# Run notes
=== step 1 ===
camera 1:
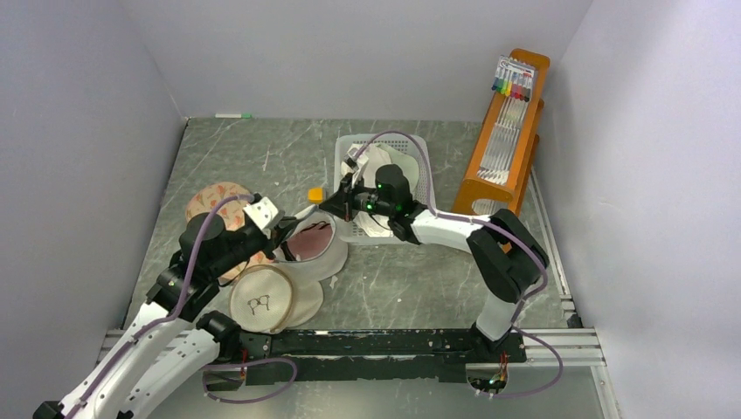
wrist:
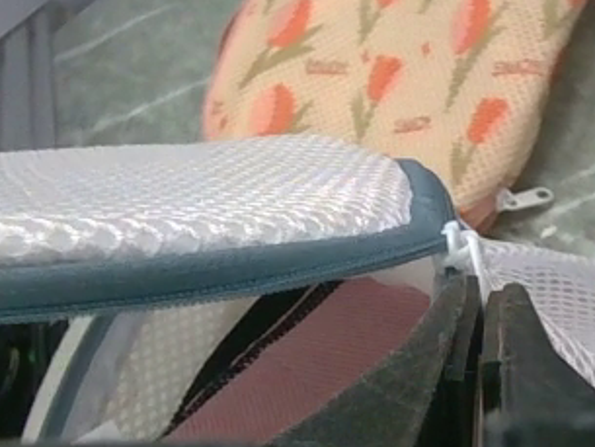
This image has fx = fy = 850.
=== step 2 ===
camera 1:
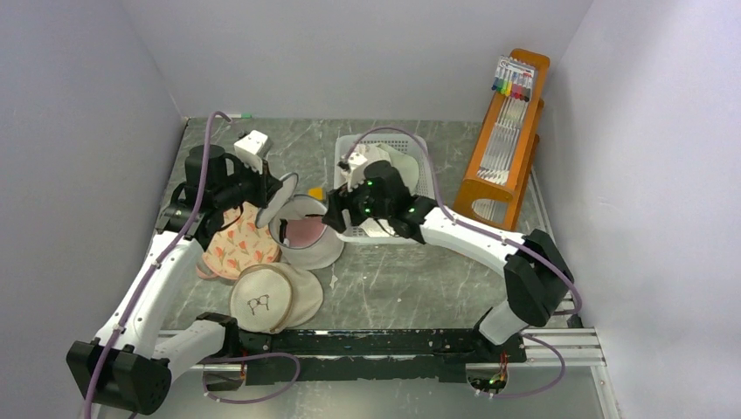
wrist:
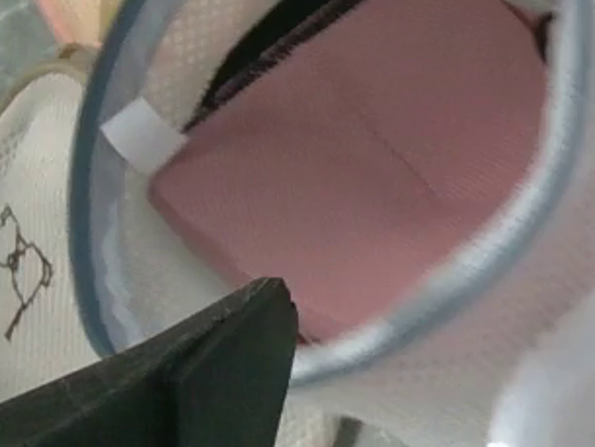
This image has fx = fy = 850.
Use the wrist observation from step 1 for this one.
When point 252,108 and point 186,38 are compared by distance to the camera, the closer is point 252,108.
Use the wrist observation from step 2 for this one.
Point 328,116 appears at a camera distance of 25.0 cm.
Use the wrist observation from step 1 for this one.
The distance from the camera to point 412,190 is 17.4 cm.
